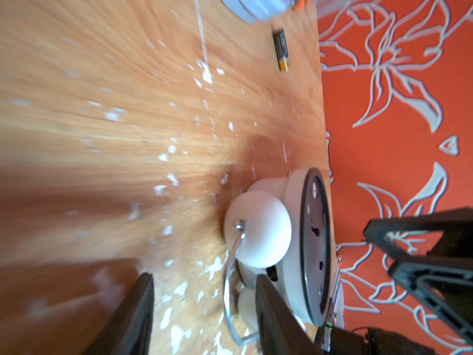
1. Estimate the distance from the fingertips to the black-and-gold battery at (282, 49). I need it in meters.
approximately 0.292 meters
